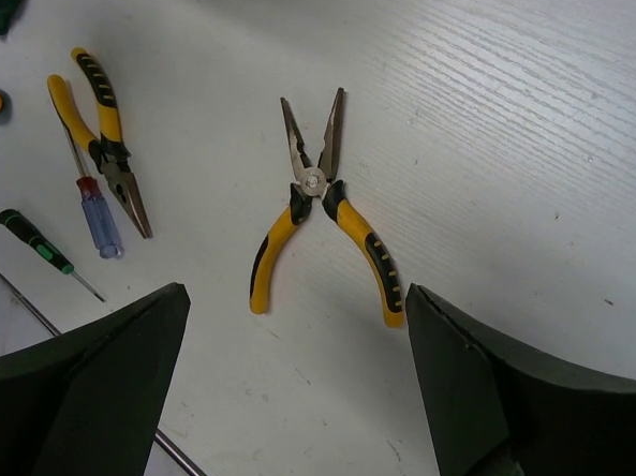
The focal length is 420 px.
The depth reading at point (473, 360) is 9.0 cm.
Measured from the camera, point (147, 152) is 34.1 cm away.
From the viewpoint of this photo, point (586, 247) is 22.0 cm away.
